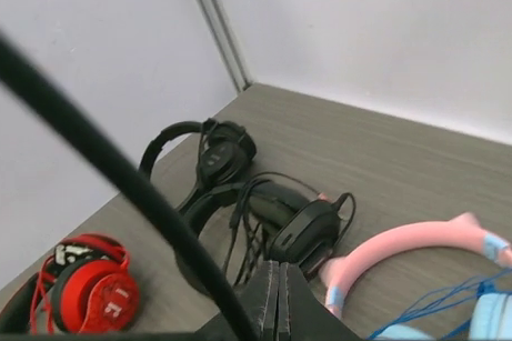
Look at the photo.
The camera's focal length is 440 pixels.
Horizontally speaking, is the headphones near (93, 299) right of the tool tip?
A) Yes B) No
B
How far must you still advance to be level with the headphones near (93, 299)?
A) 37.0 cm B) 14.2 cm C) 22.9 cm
B
